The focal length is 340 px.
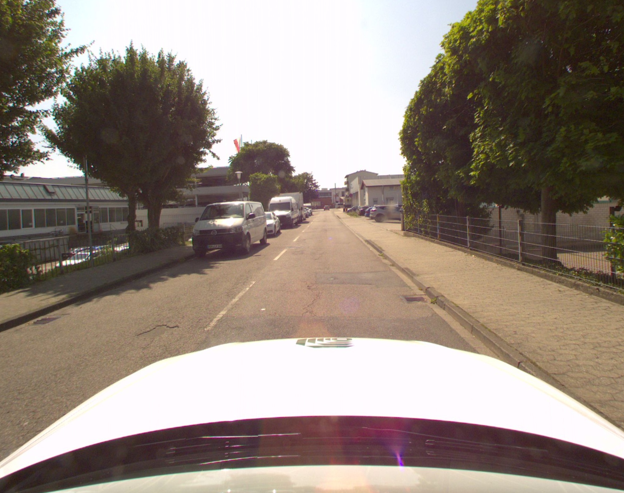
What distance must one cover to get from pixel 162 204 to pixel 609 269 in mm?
16573

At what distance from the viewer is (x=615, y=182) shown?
222 inches

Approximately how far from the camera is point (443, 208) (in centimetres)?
1451

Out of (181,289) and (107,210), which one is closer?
(181,289)

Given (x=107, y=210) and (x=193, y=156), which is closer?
(x=193, y=156)

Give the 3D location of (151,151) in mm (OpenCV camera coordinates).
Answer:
(-5780, -3384, 12167)

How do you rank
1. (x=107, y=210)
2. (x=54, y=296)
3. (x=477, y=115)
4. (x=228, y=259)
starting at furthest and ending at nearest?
(x=107, y=210)
(x=228, y=259)
(x=477, y=115)
(x=54, y=296)

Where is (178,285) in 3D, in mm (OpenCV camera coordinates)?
(-2853, 796, 7558)

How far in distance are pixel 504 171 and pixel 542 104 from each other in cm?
266

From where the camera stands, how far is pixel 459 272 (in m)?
7.19

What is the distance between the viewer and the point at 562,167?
17.9 feet

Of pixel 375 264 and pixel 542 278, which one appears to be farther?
pixel 375 264

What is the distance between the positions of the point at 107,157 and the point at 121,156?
48 cm

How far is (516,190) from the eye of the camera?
8493 millimetres

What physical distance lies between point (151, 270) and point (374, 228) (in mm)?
16538

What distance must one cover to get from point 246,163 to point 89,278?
4196 cm

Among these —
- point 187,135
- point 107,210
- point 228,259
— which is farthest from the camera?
point 107,210

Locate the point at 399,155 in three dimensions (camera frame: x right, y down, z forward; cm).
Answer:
(377, -389, 1432)

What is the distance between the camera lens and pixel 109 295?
282 inches

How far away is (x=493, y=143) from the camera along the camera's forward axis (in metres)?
7.13

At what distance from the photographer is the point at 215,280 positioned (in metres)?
7.79

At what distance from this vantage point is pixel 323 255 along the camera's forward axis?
11.2 meters

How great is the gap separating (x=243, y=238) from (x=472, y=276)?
24.9 ft
